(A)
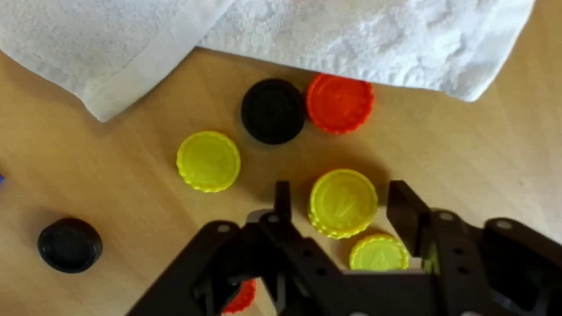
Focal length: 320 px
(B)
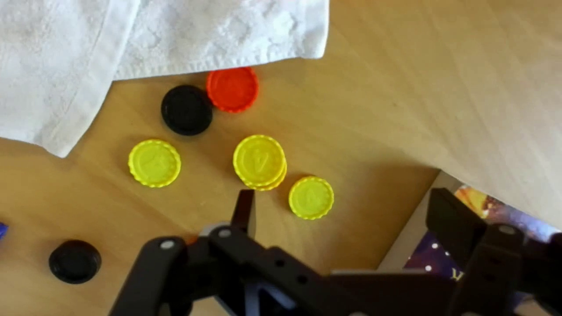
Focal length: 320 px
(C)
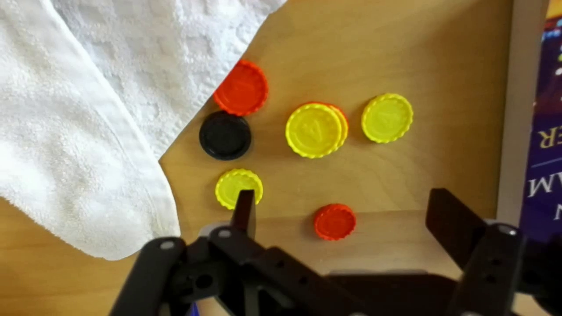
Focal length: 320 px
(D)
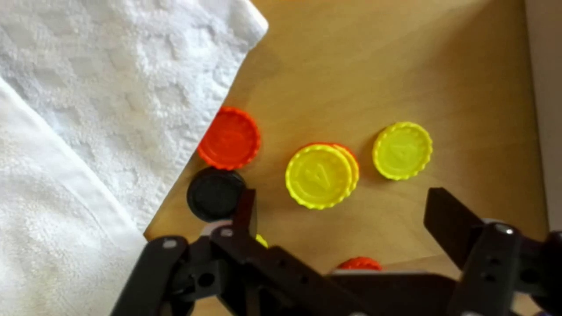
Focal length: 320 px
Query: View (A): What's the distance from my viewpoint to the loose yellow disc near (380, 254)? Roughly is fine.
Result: 0.18 meters from the camera.
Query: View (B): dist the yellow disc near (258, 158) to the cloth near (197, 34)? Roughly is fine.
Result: Roughly 0.08 meters in a straight line.
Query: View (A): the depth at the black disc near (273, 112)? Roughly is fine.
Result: Estimated at 0.15 meters.
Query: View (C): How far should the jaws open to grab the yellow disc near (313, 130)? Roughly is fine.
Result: I'd estimate 0.03 meters.
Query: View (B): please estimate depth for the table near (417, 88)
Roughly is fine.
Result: Approximately 0.21 meters.
